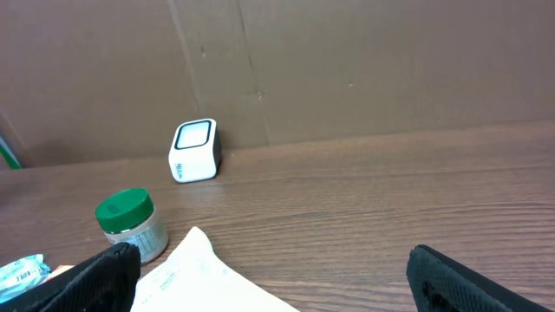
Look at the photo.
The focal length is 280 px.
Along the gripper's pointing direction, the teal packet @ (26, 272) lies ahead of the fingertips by 19.1 centimetres.
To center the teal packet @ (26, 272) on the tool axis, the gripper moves 32.3 centimetres to the left and 21.7 centimetres down.
